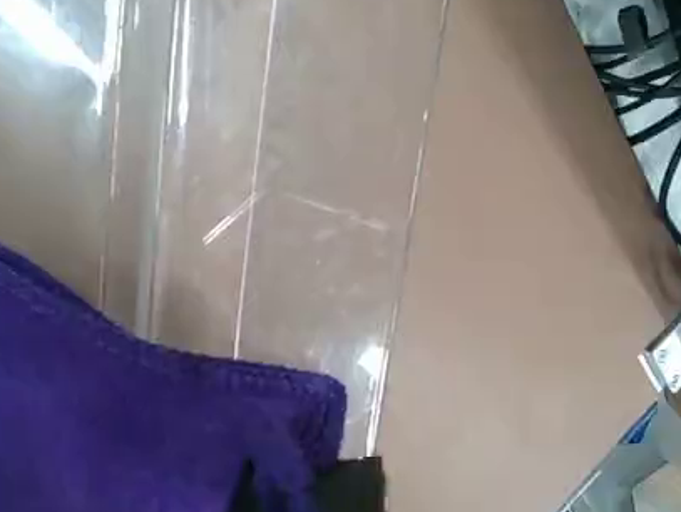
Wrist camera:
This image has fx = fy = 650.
what depth is the towel near x=32, y=417 at
=> 190 millimetres
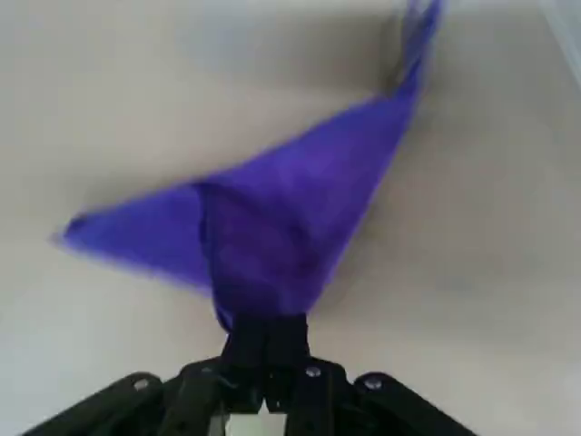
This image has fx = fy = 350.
what depth is point x=2, y=252 at
=> 312 millimetres
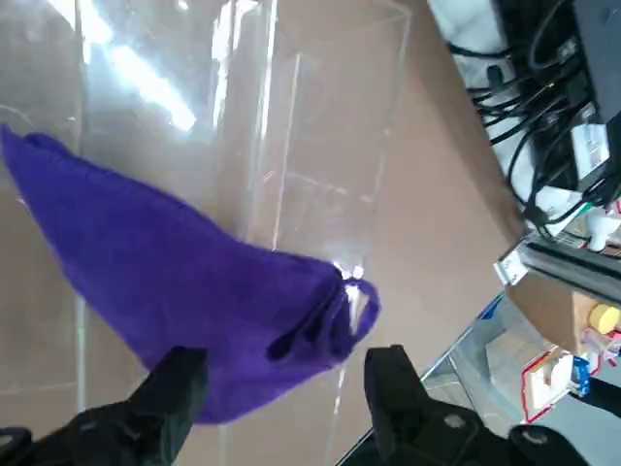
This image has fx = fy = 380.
what depth is point x=309, y=341 at
=> 192 millimetres
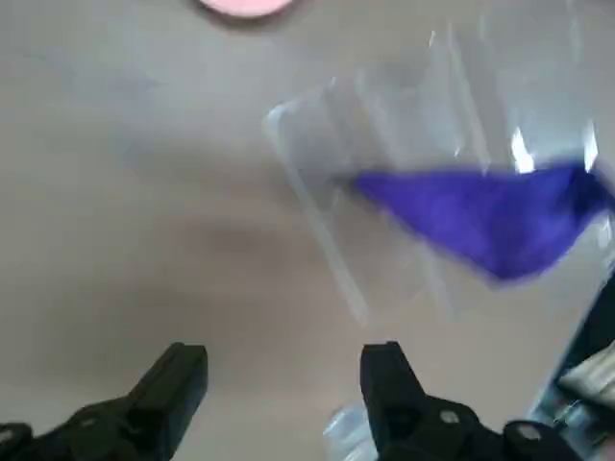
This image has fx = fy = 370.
what depth is the deep purple towel near x=490, y=219 at
=> 347 millimetres
